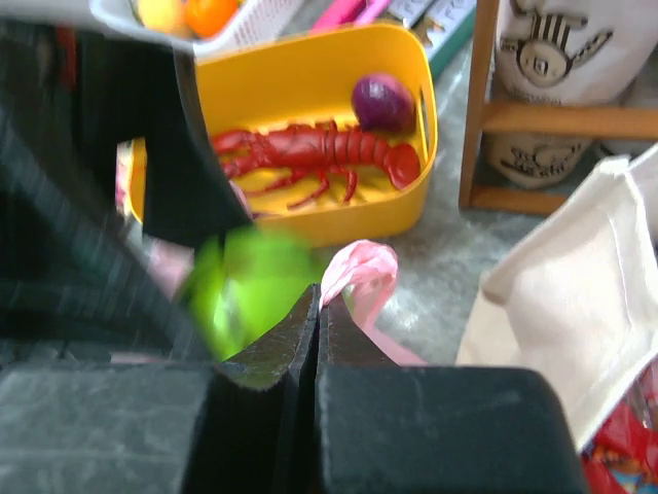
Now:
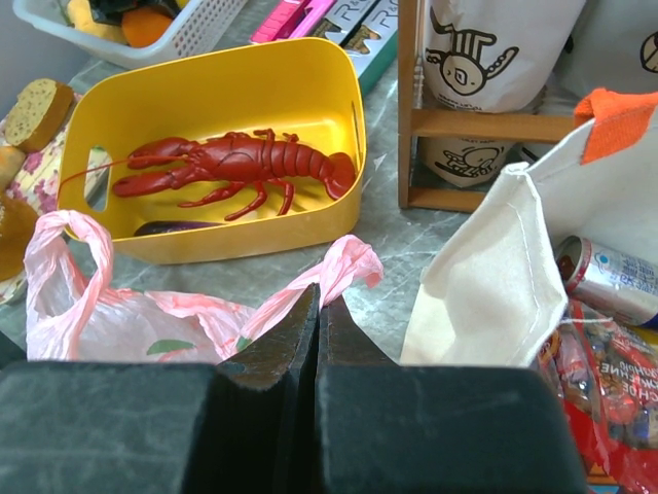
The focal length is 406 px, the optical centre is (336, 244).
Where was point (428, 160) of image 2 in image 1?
[492, 158]
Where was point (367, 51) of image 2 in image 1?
[430, 45]
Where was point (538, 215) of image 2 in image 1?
[638, 220]
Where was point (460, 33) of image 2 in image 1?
[543, 17]
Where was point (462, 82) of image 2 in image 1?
[541, 73]
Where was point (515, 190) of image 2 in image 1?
[609, 191]
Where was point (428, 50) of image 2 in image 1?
[503, 39]
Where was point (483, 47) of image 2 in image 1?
[570, 33]
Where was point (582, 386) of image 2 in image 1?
out of view
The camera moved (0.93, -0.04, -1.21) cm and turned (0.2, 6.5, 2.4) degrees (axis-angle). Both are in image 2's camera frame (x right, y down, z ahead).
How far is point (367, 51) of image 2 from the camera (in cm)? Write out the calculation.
In image 1: (430, 45)
Lens distortion: small
Corrected for the turn = (430, 45) rotated by (-0.2, -6.5, -2.4) degrees = (374, 48)
Shift in x = 374 - 367 = 7 px, too small to triangulate
Estimated depth ≈ 50.9 cm
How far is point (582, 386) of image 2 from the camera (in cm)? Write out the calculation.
In image 1: out of view, so can't triangulate
Estimated depth ≈ 25.1 cm
